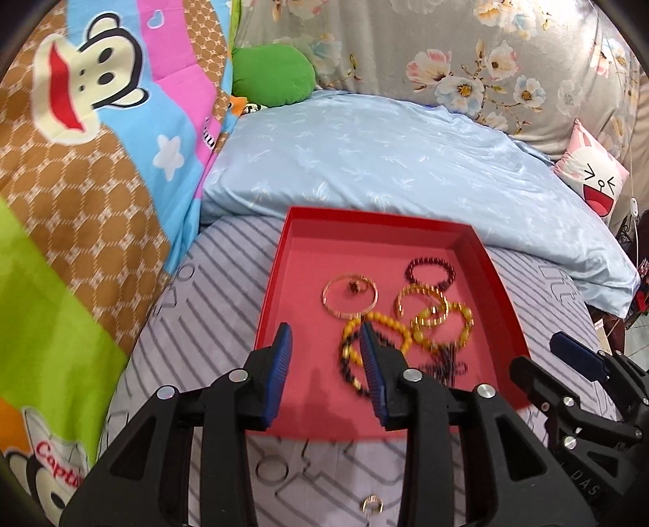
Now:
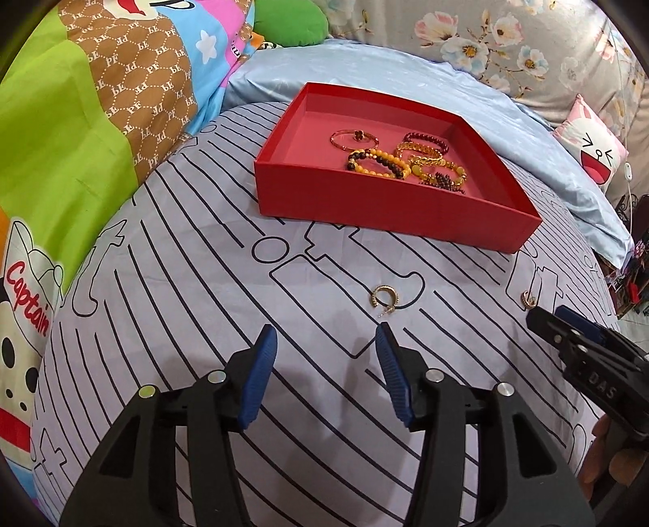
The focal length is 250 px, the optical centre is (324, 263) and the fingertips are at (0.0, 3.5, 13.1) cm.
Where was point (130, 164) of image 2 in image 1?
[112, 347]
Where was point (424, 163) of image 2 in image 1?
[427, 323]
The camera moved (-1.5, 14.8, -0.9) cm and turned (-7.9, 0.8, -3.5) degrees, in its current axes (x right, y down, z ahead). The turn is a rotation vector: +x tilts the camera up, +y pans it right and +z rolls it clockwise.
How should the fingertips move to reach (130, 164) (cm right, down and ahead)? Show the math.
Match in image 1: (112, 347)
Lens distortion: too large to triangulate
Depth ≈ 18.5 cm
Right of the camera ≈ -20.0 cm
Down from the camera ≈ -10.3 cm
From the fingertips = (right, down, depth) − fingertips = (-20.0, -10.3, 18.5) − (0.0, 3.5, 13.1) = (-20.0, -13.8, 5.4) cm
Between the fingers? no
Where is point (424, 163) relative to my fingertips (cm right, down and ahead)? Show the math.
Match in image 1: (427, 323)
Lens distortion: too large to triangulate
Depth ≈ 24.8 cm
Right of the camera ≈ 11.3 cm
Down from the camera ≈ -11.2 cm
From the fingertips = (right, down, depth) − fingertips = (11.3, -11.2, 24.8) − (0.0, 3.5, 13.1) = (11.3, -14.7, 11.7) cm
Between the fingers? no
